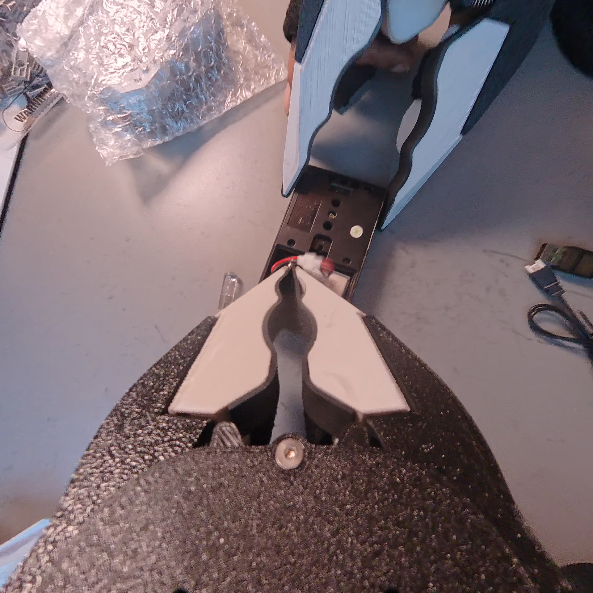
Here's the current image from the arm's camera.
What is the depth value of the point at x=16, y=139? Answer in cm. 18.3 cm
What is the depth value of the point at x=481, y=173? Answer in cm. 18.1 cm
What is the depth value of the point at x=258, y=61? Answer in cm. 18.7 cm
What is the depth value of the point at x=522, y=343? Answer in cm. 16.3 cm
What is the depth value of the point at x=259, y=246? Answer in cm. 17.8 cm
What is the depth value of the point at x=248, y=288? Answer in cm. 17.4 cm
